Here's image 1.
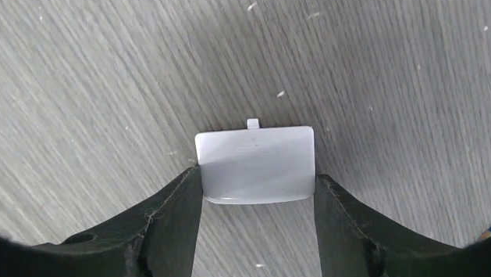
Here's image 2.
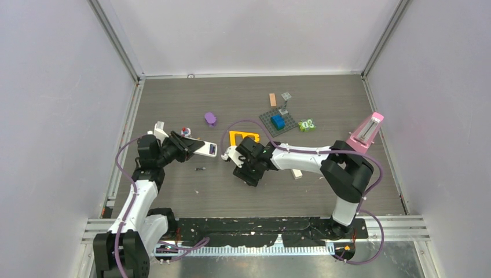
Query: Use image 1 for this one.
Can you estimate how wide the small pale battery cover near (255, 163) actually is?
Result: 50 mm
